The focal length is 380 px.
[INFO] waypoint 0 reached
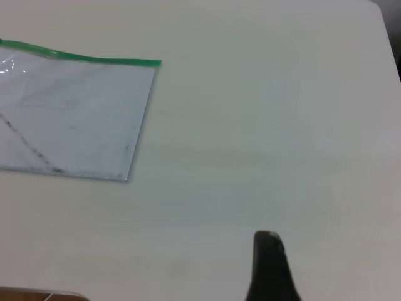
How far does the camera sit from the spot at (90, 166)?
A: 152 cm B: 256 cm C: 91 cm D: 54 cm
D
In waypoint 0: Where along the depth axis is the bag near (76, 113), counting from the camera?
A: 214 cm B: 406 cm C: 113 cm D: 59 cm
D
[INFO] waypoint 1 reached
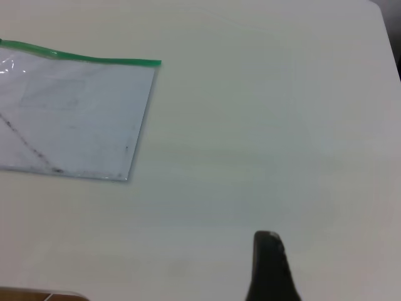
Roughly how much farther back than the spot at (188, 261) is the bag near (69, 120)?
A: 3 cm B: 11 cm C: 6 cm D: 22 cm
B
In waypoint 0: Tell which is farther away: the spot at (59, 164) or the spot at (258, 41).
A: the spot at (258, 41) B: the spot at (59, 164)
A
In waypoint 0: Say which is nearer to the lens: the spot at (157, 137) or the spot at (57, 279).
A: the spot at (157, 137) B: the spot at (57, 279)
B
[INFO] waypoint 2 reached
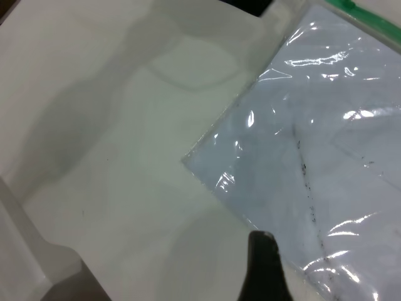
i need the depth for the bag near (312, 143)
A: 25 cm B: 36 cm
B
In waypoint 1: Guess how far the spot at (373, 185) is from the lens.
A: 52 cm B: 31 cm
A
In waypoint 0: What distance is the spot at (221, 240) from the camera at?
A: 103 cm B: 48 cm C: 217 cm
B
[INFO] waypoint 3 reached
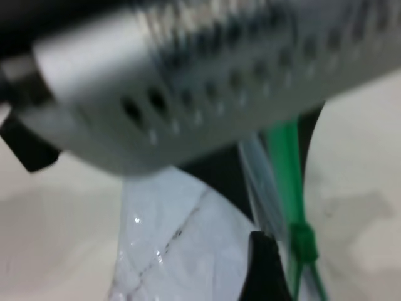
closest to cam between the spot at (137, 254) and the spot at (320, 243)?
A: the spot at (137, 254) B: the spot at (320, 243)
B
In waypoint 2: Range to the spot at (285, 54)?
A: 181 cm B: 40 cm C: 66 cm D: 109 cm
B
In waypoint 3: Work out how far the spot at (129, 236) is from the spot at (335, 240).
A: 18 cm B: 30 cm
A
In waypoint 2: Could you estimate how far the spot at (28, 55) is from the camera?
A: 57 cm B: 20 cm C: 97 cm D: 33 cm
A
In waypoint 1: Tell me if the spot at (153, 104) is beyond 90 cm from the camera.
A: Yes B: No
B
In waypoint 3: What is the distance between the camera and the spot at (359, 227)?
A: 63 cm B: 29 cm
B
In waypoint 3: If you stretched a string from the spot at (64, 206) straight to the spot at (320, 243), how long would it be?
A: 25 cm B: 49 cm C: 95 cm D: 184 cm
A
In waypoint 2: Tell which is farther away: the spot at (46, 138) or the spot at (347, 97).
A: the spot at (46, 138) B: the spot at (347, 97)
A
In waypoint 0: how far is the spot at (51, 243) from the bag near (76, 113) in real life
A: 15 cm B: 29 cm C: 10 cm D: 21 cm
D
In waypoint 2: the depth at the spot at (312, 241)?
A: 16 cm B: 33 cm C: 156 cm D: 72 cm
B
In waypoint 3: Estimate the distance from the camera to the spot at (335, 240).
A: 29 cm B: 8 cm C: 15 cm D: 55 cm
A
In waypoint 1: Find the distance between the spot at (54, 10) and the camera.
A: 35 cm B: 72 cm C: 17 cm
B
